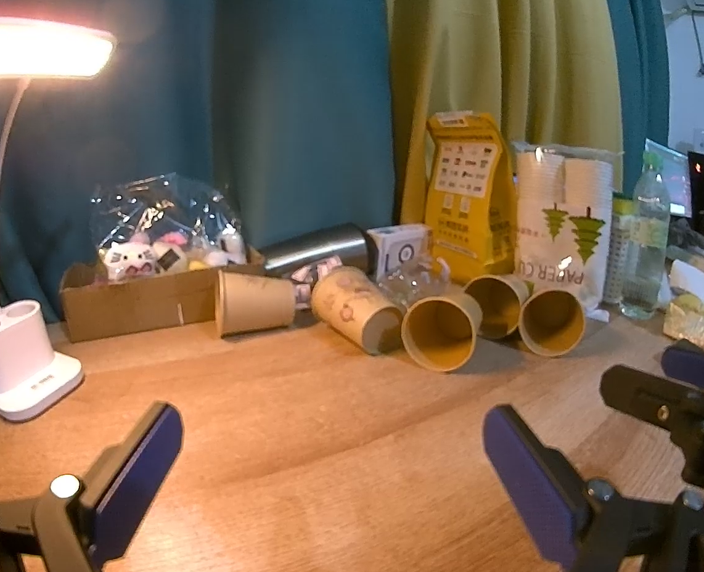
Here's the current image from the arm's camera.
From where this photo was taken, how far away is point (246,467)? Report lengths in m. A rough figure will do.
0.22 meters.

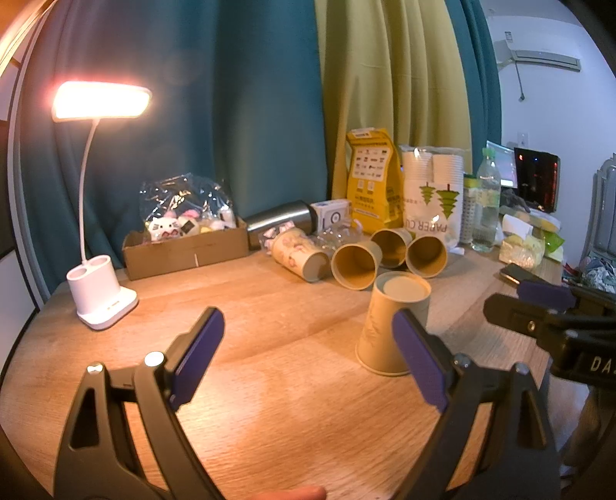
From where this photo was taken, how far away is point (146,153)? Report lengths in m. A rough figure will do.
0.39 meters.

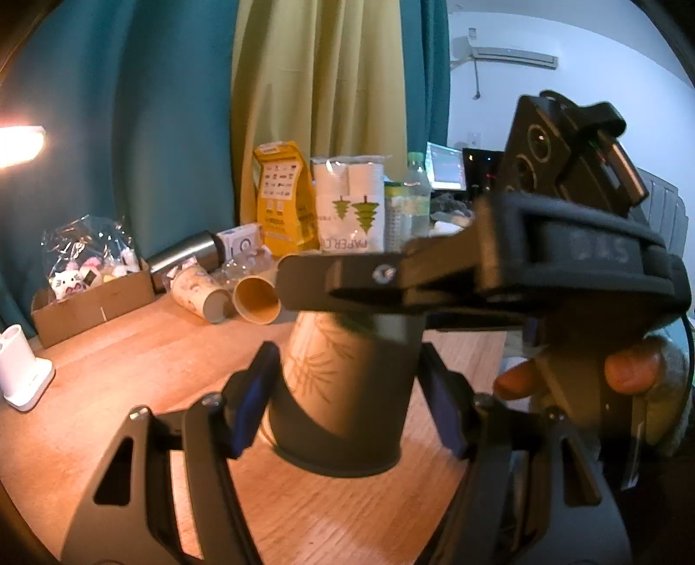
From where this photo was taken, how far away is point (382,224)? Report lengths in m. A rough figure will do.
0.54 meters.

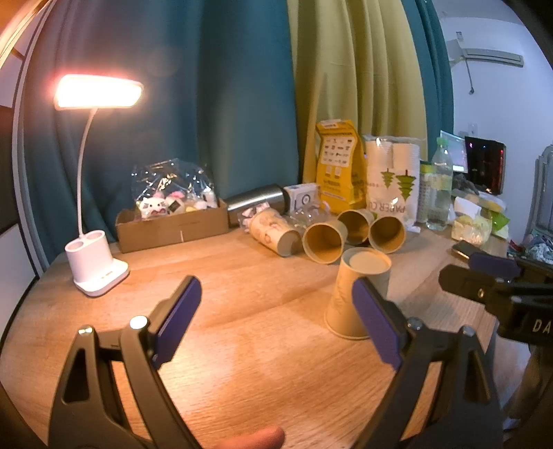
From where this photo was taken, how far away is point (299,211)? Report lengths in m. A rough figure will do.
0.46 meters.

